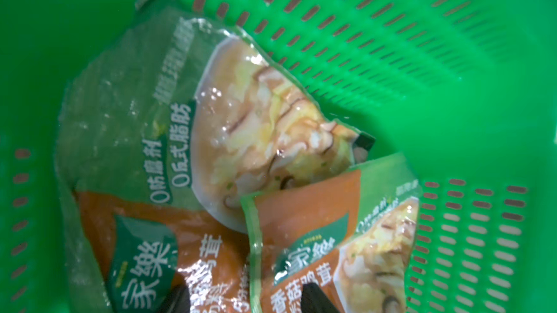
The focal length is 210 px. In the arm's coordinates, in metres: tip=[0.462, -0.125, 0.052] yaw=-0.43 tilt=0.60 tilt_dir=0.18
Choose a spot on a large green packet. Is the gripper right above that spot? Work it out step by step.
Large green packet: pixel (178, 138)
Going straight down, the gripper lands at: (248, 288)
Offset right in the picture ≈ -0.027 m
Offset up in the picture ≈ 0.063 m
Picture right, in the arm's axes = (cos(yaw), sin(yaw)) = (cos(-0.43), sin(-0.43)) = (0.909, -0.417)
Picture up, in the arm's axes = (-sin(yaw), cos(yaw)) = (0.417, 0.909)
Move = offset right * picture right + offset up * picture up = -0.027 * (0.909, -0.417) + 0.063 * (0.417, 0.909) = (0.002, 0.069) m
Target = tip + move = (0.462, -0.125) + (0.002, 0.069) = (0.464, -0.056) m
Distance to move = sqrt(0.002^2 + 0.069^2) = 0.069 m
Lined up (within 0.02 m)? 0.069 >= 0.02, so no
